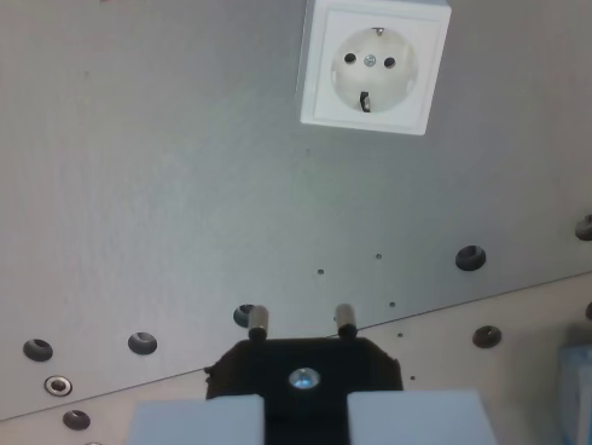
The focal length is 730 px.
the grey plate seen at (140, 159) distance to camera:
40.7cm
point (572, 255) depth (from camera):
44.3cm
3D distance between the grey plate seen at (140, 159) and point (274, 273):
10.7cm
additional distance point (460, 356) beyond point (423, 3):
15.5cm
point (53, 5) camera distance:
36.7cm
